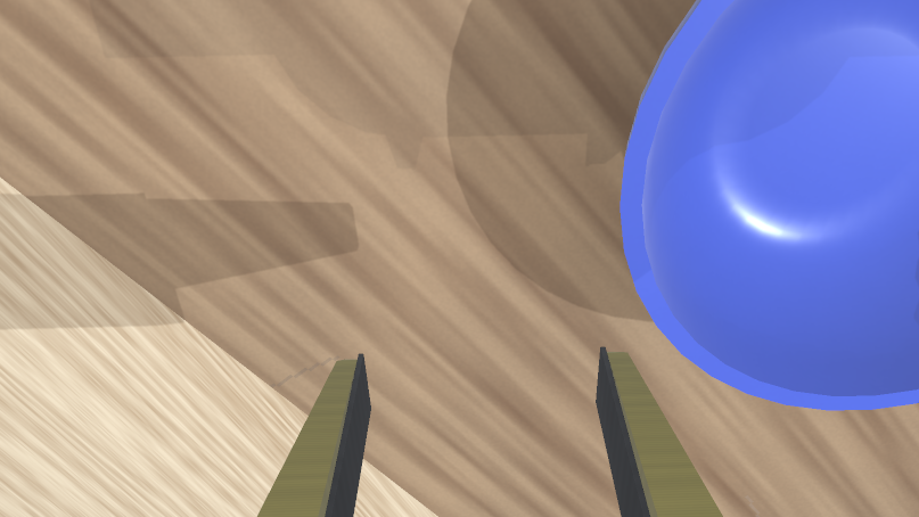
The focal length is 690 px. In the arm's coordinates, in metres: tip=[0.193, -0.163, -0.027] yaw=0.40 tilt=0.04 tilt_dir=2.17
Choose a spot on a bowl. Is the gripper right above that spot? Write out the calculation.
Bowl: at (809, 187)
Where the gripper would land: (480, 219)
Offset right in the picture ≈ 0.057 m
Offset up in the picture ≈ 0.006 m
Picture right, in the arm's axes = (cos(yaw), sin(yaw)) = (cos(0.40), sin(0.40)) = (0.921, 0.389)
Picture up, in the arm's axes = (-sin(yaw), cos(yaw)) = (-0.389, 0.921)
Move = offset right × picture right + offset up × picture up = 0.057 × (0.921, 0.389) + 0.006 × (-0.389, 0.921) = (0.050, 0.028) m
Target = tip + move = (0.193, -0.163) + (0.050, 0.028) = (0.243, -0.135) m
Length of the move = √(0.050² + 0.028²) = 0.057 m
Lined up (within 0.02 m)? 0.057 ≥ 0.02, so no
